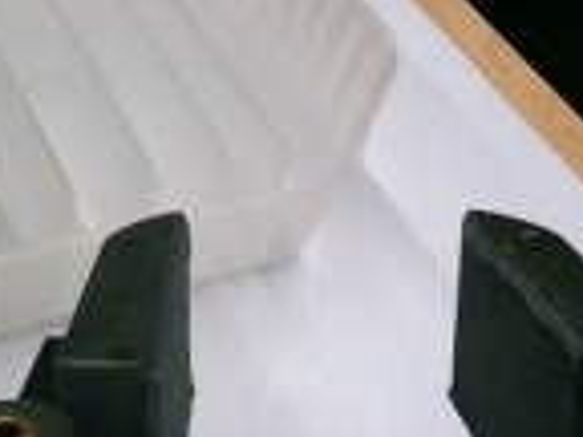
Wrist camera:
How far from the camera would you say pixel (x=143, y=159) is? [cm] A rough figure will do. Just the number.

34

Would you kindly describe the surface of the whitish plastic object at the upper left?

It has a ridged surface with several raised, parallel ribs.

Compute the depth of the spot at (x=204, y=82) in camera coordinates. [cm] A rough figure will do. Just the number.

36

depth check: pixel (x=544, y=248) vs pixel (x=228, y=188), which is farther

pixel (x=228, y=188)

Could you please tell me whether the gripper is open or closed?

It is open.

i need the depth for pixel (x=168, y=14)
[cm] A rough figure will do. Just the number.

36

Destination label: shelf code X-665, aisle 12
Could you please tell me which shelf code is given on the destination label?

The shelf code on the label is X-665.

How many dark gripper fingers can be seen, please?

There are two dark gripper fingers in view.

